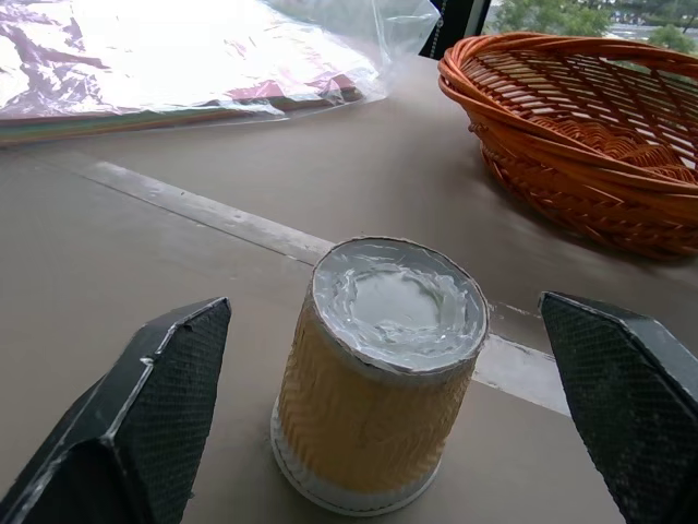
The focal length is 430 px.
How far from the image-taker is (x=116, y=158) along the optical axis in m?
0.28

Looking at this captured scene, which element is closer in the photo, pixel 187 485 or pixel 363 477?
pixel 187 485

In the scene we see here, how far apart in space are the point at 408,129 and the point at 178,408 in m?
0.32

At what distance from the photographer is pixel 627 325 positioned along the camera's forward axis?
73mm

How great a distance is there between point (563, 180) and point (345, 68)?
22.4cm

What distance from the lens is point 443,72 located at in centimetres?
28.8

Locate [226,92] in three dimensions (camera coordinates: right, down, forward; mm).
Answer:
(-89, -130, 325)

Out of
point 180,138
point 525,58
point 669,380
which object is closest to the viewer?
point 669,380

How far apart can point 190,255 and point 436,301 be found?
0.15 meters

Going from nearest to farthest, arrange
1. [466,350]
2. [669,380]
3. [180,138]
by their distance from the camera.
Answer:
[669,380] < [466,350] < [180,138]

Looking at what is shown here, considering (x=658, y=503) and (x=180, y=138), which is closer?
(x=658, y=503)

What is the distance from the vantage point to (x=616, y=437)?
2.89 inches

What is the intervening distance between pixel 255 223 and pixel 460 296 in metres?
0.16

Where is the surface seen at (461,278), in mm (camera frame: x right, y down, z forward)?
(34, 5, 124)

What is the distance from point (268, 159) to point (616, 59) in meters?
0.30

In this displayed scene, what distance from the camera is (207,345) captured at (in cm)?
8.8

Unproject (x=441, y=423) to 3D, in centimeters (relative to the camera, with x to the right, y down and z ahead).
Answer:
(2.7, 4.4, 11.7)

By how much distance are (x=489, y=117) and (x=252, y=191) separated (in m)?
0.15

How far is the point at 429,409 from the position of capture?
0.359ft

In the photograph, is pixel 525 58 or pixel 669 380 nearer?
pixel 669 380

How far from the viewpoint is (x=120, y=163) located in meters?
0.27

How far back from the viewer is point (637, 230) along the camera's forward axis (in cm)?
25.0

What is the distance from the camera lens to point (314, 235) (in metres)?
0.24
